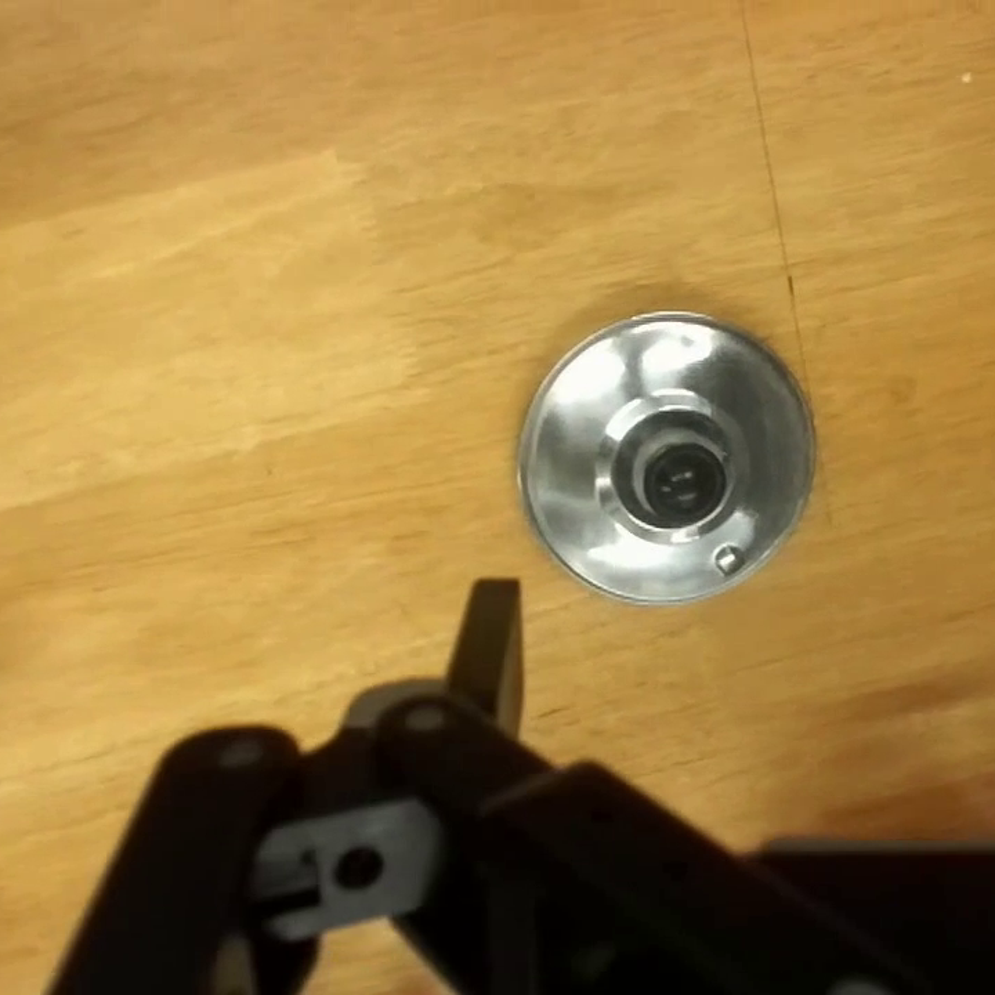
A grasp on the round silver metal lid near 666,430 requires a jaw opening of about 0.090m.
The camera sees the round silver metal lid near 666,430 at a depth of 0.299m.
